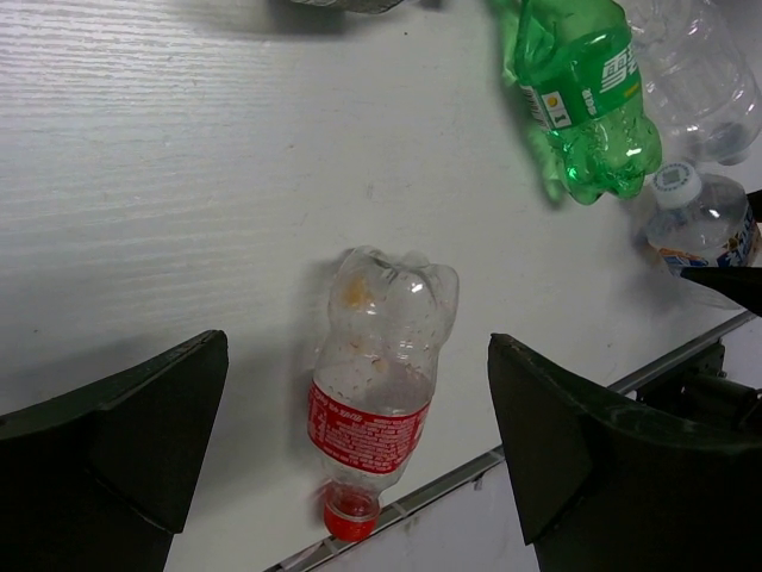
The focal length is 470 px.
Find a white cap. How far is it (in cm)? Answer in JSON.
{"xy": [675, 181], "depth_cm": 36.7}
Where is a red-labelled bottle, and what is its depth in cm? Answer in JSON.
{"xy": [393, 306], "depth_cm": 20.4}
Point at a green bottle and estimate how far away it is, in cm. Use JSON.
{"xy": [578, 74], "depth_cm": 24.9}
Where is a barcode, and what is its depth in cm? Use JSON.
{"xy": [530, 94], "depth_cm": 27.2}
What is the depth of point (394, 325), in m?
0.206
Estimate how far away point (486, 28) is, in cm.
26.6
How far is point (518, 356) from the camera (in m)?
0.119
